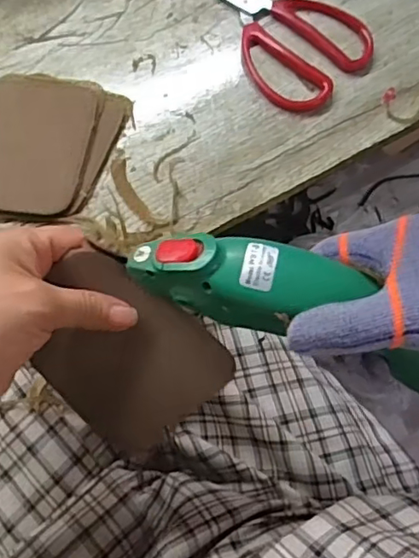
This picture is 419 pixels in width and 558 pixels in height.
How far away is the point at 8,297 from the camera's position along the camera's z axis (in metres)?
0.267

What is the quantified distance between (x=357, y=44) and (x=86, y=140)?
25.1 cm

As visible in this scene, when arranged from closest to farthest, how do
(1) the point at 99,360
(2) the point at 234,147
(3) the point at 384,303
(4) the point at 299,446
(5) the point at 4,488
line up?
(3) the point at 384,303 < (1) the point at 99,360 < (5) the point at 4,488 < (4) the point at 299,446 < (2) the point at 234,147

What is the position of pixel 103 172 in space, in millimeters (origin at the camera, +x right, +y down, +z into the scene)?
(-83, -84, 449)

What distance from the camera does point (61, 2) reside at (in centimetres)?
50.4

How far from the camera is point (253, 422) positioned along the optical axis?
0.425 meters

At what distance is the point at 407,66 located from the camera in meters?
0.499

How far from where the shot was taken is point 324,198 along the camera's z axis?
1.064 metres

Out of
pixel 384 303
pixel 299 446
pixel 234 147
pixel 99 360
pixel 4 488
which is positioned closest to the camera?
pixel 384 303

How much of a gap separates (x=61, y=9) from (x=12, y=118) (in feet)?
0.417

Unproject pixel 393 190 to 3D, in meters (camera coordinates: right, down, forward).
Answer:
(0.342, -0.164, 1.070)

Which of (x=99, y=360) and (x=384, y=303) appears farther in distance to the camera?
(x=99, y=360)

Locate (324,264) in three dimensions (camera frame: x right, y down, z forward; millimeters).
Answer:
(59, -8, 294)

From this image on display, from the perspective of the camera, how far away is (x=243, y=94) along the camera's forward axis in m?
0.480

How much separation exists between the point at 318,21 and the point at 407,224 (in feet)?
0.996

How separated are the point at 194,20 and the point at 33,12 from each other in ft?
0.464

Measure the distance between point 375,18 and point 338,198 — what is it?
1.821 ft

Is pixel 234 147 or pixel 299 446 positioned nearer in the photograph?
pixel 299 446

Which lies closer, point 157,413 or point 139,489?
point 157,413

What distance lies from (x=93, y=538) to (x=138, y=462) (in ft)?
0.234

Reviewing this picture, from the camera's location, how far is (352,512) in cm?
29.2

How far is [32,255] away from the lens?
11.38 inches

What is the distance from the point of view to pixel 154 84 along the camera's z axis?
0.481 metres
